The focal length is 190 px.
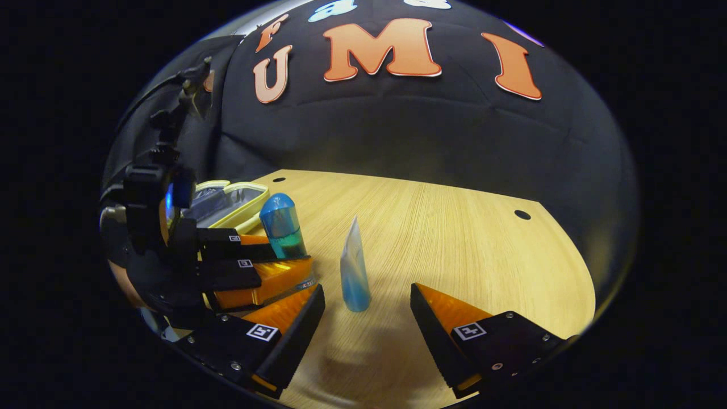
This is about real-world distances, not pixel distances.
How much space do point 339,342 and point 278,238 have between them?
0.153m

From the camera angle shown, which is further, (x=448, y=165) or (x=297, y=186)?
(x=297, y=186)

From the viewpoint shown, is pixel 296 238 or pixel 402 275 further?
pixel 402 275

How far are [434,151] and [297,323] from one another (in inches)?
21.71

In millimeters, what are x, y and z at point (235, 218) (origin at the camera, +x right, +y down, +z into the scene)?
(-254, 20, 290)

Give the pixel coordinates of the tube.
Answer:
(354,275)

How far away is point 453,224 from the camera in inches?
14.37

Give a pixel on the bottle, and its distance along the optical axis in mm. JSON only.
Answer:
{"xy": [282, 225], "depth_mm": 177}

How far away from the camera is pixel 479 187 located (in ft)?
1.667

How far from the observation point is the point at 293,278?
178mm

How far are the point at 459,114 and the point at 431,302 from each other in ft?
1.661

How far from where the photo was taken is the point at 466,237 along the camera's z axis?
0.321m

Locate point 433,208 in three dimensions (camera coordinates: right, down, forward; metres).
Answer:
(0.165, -0.003, 0.429)

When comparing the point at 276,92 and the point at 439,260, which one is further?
the point at 276,92

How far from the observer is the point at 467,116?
0.381 meters

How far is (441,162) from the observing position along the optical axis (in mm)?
510

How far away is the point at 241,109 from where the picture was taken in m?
0.604

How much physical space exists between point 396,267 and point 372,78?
1.796 feet

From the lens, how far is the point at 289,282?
0.568 ft
